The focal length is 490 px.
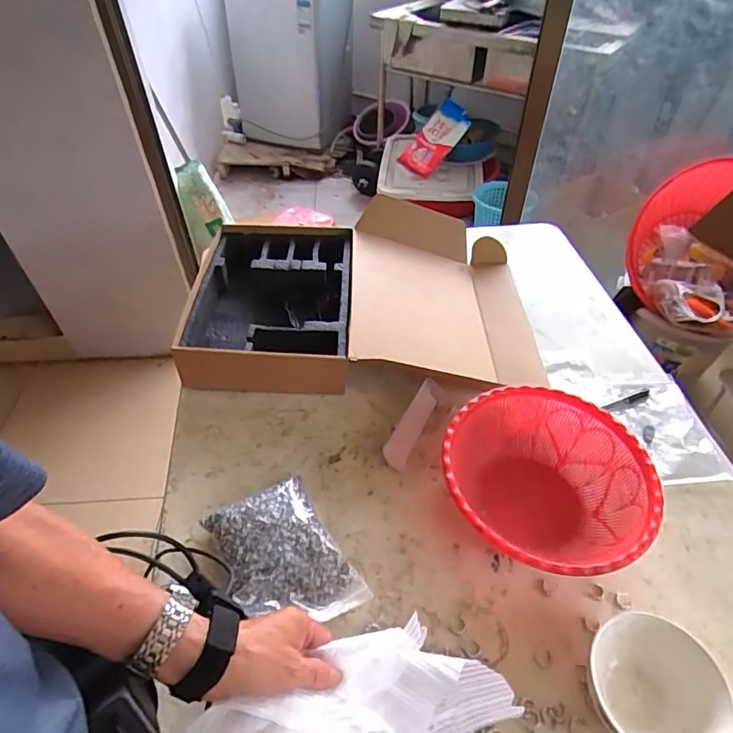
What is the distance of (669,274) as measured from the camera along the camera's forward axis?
1.43m

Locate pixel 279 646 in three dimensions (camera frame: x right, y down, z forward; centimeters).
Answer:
(-6.8, 22.0, 38.7)

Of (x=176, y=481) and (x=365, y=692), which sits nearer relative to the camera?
(x=365, y=692)

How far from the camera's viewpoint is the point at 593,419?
66.3 centimetres

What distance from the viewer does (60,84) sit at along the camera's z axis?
3.953 ft

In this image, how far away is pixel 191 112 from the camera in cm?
248.3

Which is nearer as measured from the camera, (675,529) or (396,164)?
(675,529)

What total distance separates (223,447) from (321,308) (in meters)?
0.31

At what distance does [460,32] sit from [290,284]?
166.3 cm

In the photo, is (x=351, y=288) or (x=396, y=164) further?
(x=396, y=164)

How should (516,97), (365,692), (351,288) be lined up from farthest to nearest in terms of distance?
(516,97) > (351,288) > (365,692)

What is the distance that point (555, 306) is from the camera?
0.95 m

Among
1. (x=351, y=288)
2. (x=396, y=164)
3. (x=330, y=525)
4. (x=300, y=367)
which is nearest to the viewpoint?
(x=330, y=525)

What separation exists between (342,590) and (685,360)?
4.549 feet

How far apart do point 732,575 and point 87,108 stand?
5.244 ft

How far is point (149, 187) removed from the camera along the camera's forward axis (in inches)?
54.50

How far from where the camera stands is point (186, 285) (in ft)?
5.32

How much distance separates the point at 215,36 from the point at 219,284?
182.0cm

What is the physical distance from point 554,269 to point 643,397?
32.7cm

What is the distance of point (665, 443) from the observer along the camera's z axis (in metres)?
0.72

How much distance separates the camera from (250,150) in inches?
95.93

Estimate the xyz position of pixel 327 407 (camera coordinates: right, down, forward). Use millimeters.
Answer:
(-60, 62, 752)

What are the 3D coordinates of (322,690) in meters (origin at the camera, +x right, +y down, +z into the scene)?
(-0.037, 0.270, 0.411)
